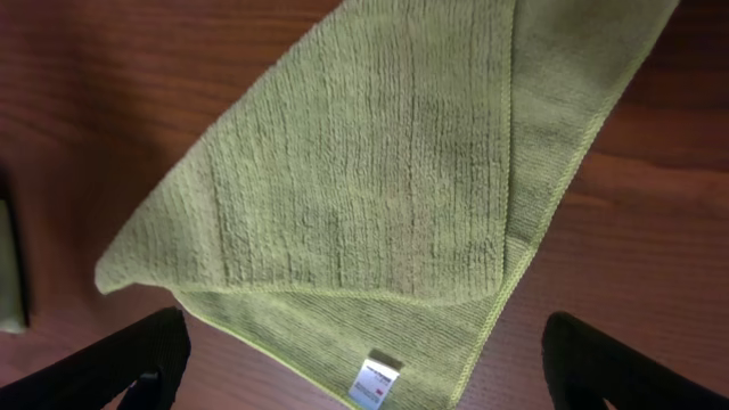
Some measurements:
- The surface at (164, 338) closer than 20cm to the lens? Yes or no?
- Yes.
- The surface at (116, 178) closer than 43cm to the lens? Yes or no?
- Yes.
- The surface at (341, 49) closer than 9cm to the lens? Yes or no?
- No.
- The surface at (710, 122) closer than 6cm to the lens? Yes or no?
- No.
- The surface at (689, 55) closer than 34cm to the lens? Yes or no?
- Yes.
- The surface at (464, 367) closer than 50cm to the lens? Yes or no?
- Yes.
